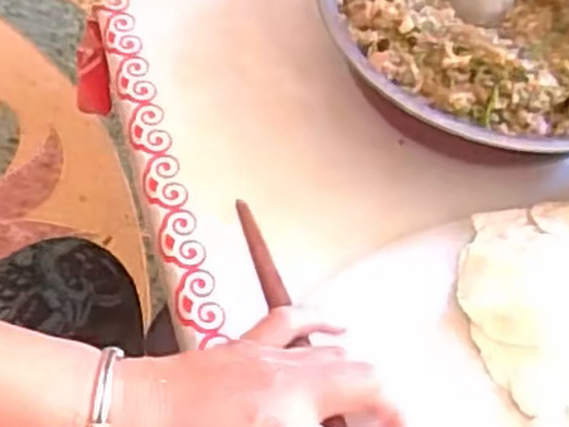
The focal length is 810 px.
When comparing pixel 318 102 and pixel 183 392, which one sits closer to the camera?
pixel 183 392

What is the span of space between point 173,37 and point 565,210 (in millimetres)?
290

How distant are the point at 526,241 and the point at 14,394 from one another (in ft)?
0.97

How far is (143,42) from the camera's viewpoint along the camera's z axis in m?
0.57

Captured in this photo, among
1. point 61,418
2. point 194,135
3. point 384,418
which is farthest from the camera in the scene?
point 194,135

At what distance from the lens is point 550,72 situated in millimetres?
550

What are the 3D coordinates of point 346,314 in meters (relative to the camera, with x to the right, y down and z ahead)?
(0.035, 0.057, 0.449)

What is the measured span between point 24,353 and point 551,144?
1.001 ft

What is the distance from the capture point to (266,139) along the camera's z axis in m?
0.53

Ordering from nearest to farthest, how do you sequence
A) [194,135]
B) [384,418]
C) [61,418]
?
[61,418] < [384,418] < [194,135]

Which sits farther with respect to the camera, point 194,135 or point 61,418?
point 194,135

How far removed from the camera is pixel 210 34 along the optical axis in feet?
1.89

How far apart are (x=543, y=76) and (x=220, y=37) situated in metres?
0.22

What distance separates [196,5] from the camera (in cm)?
59.3

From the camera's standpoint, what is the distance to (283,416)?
346 millimetres

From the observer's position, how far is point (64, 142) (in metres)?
1.26

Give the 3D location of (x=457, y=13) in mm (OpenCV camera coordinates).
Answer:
(126, -146, 595)

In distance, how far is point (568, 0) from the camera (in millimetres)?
602

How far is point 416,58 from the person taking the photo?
525mm

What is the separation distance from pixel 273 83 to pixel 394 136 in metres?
0.09

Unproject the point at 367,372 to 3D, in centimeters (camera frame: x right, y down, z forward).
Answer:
(3.9, 7.5, 37.7)

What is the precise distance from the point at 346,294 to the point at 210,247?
0.09 m
